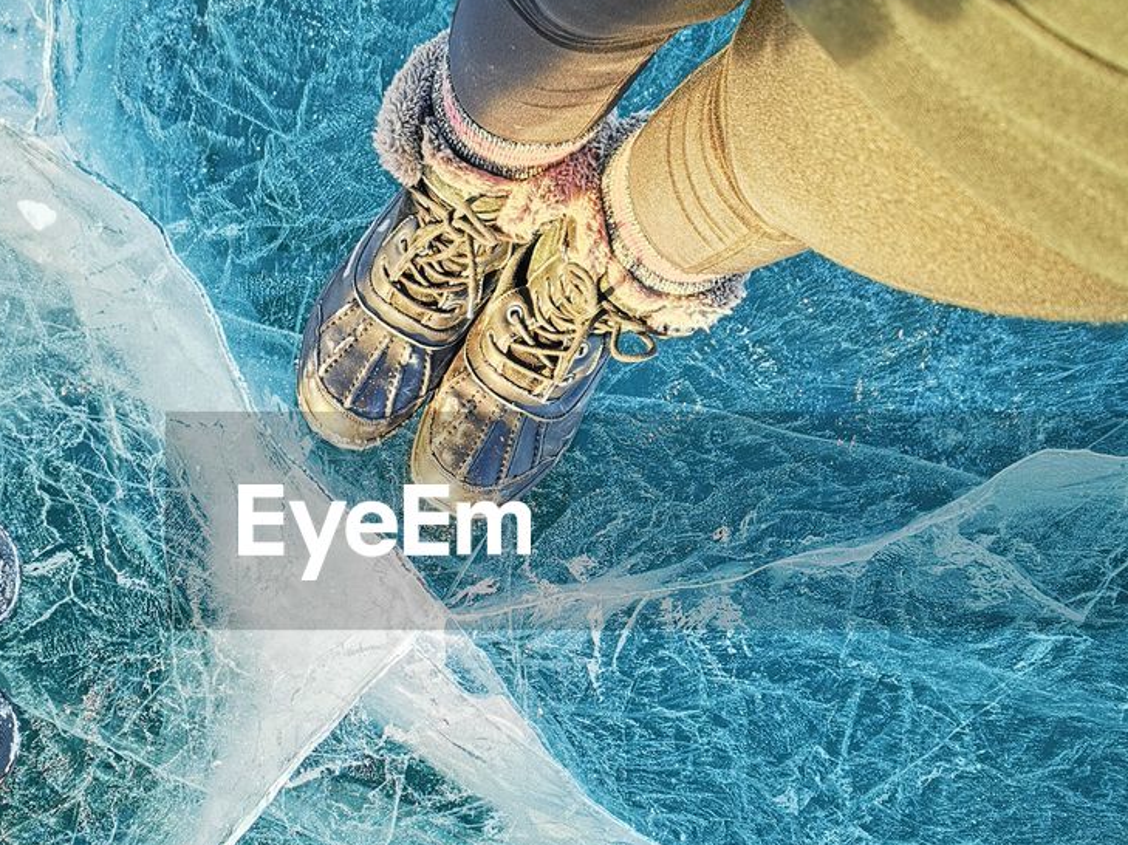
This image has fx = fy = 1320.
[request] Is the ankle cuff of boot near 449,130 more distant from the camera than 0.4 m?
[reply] yes
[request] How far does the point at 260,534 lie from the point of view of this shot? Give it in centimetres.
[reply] 93.1 cm
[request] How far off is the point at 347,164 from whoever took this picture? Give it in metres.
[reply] 0.962 m
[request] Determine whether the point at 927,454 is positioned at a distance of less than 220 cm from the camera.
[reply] yes
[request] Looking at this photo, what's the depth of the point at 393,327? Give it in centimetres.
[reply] 85.9 cm
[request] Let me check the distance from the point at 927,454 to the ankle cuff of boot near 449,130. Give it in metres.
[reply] 0.461 m
